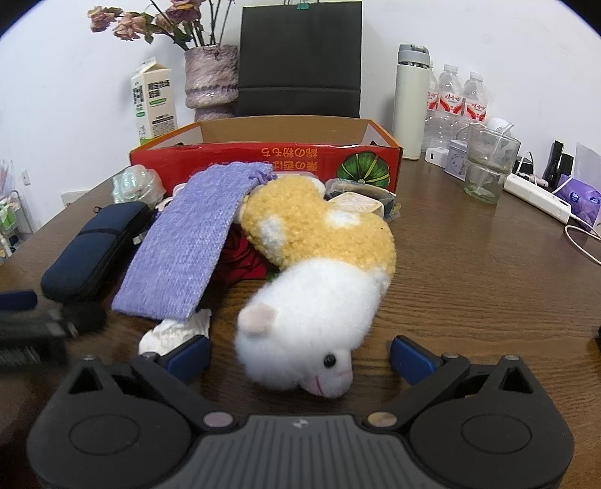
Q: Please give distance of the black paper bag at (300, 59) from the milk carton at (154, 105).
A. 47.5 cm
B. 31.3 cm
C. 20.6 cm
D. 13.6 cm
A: B
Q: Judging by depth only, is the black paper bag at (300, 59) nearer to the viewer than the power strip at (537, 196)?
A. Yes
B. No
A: B
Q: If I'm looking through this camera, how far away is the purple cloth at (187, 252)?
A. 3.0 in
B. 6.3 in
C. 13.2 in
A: B
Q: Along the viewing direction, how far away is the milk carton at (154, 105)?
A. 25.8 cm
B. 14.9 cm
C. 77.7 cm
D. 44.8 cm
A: D
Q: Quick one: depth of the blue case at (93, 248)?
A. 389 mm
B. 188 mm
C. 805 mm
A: B
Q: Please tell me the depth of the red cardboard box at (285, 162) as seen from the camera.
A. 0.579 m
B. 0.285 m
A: B
